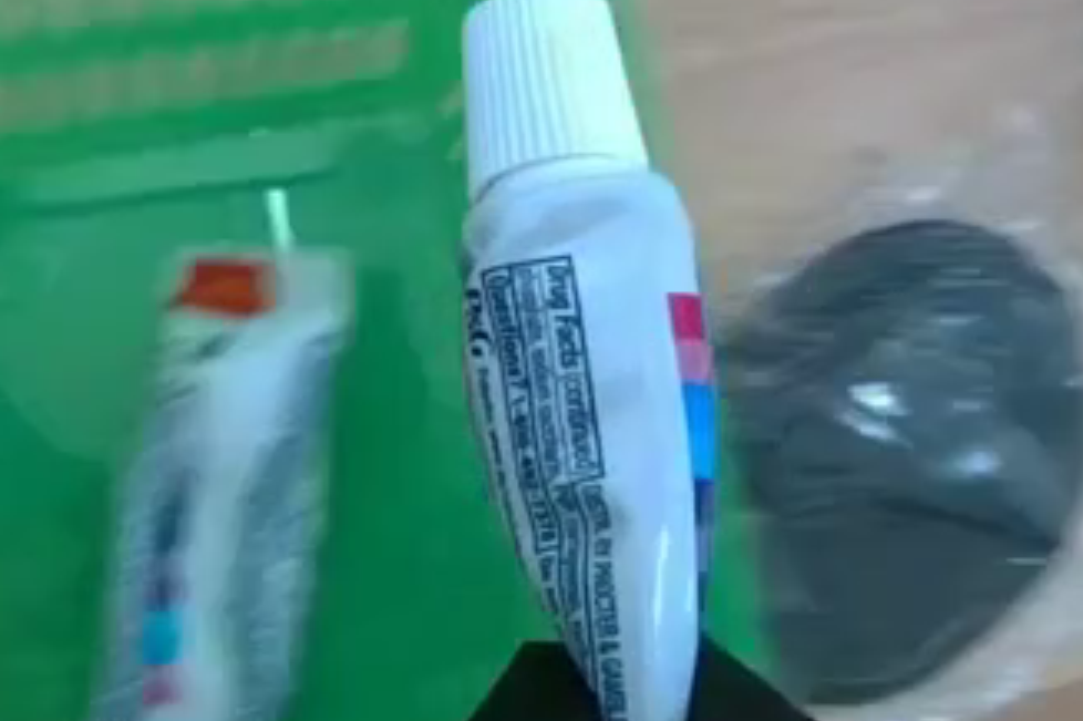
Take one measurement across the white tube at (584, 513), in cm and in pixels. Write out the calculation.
Actual span: about 1.6 cm
Opposite edges: (510, 523), (701, 498)
Span in pixels = sqrt((701 - 510)^2 + (523 - 498)^2) = 193 px
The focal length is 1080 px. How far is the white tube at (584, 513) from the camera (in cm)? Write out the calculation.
Depth = focal length * actual span / span in pixels = 1080 * 1.6 / 193 = 9.0 cm
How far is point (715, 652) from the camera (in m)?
0.097
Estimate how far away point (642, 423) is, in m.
0.090
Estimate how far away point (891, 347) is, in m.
0.199
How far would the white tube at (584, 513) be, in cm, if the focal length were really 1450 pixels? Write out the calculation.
Depth = focal length * actual span / span in pixels = 1450 * 1.6 / 193 = 12.0 cm
